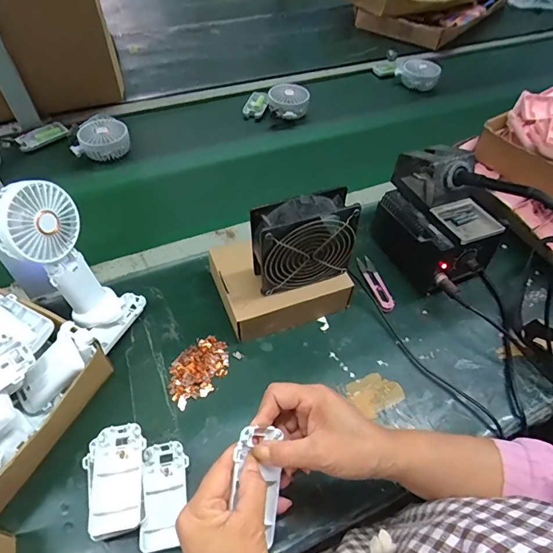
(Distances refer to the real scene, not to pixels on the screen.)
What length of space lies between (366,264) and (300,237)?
0.20m

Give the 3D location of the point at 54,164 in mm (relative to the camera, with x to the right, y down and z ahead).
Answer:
(-435, -219, 785)

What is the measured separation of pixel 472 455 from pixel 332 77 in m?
1.11

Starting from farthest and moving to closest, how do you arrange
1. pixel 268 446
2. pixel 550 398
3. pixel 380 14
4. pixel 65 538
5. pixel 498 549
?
pixel 380 14 → pixel 550 398 → pixel 65 538 → pixel 268 446 → pixel 498 549

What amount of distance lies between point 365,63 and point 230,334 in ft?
2.96

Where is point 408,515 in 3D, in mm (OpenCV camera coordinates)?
(125, 227, 382)

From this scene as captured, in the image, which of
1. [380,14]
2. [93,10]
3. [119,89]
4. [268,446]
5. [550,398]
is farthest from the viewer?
[380,14]

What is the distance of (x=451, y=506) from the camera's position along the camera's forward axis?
0.32m

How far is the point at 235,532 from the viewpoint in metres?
0.29

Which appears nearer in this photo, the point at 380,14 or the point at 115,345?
the point at 115,345

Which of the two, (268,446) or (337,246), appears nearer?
(268,446)

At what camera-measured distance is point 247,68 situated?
128.6cm

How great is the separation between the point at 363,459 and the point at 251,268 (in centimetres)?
27.7

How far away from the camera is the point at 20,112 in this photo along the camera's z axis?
786 millimetres

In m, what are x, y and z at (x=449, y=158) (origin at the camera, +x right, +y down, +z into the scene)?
(0.222, -0.151, 0.515)

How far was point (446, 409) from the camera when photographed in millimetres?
478

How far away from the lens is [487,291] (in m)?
0.59

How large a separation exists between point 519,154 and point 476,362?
33.6 centimetres

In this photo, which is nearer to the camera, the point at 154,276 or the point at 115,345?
the point at 115,345

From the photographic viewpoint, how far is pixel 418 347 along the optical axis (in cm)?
52.5

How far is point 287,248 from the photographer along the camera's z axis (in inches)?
17.83

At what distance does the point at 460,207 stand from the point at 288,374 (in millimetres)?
318

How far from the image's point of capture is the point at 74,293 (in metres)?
0.50
